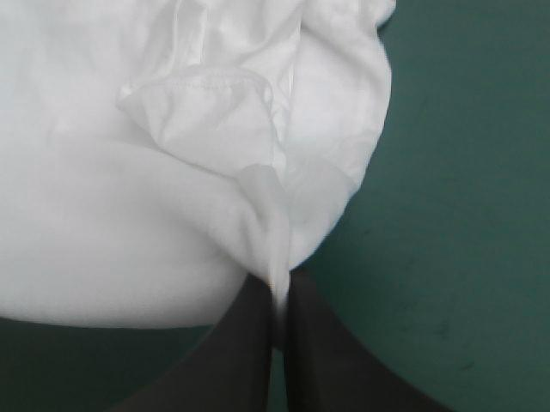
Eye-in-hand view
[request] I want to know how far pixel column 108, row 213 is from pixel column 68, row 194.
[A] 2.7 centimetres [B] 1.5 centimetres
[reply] [A] 2.7 centimetres
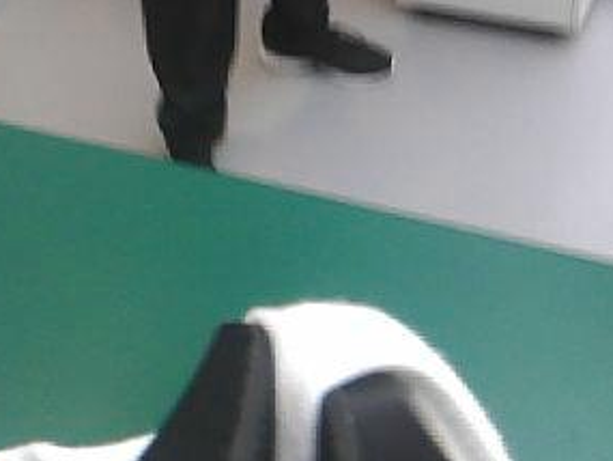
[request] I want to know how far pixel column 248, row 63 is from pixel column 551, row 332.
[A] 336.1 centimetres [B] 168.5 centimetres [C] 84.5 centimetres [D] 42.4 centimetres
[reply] [B] 168.5 centimetres
